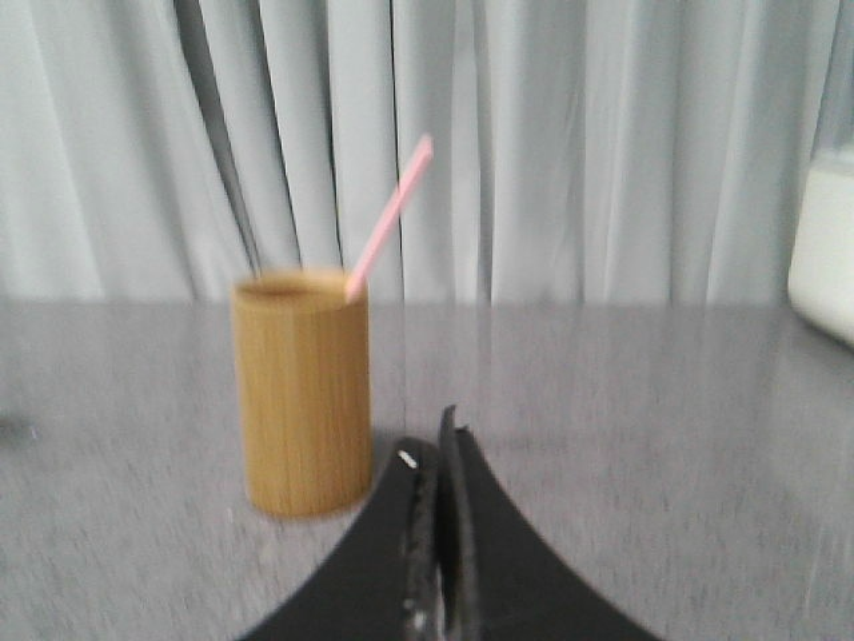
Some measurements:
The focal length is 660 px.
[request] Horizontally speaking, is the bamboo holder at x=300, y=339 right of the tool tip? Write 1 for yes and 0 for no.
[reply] 0
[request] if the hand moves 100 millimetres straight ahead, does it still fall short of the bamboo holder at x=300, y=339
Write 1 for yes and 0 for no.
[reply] 1
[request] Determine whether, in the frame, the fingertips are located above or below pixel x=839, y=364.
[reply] below
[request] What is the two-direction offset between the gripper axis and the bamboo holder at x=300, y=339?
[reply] left 72 millimetres; down 74 millimetres
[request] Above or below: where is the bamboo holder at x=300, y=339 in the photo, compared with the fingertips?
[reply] above
